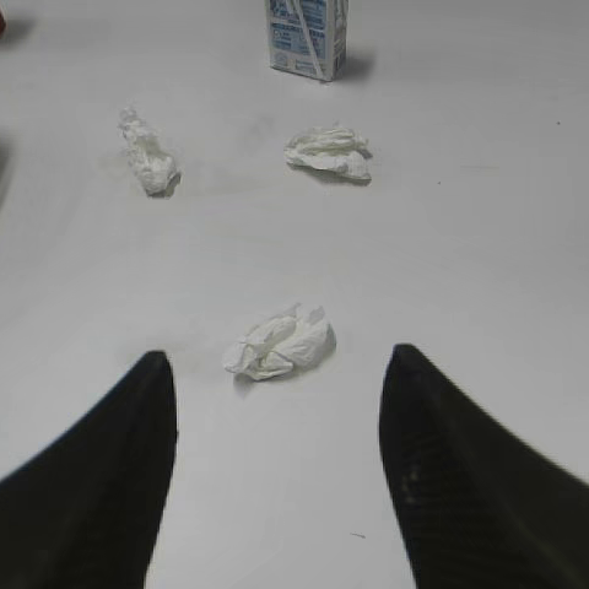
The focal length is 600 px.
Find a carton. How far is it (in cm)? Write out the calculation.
Pixel: (307, 38)
Opposite edges: (269, 41), (345, 41)
Span in the image = 345 - 269 = 76 px
True span ≈ 6.8 cm
Distance = focal length · true span / span in the image = 600 · 6.8 / 76 = 53.7 cm
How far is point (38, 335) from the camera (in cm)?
40.3
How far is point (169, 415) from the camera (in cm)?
11.3
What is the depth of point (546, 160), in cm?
47.2
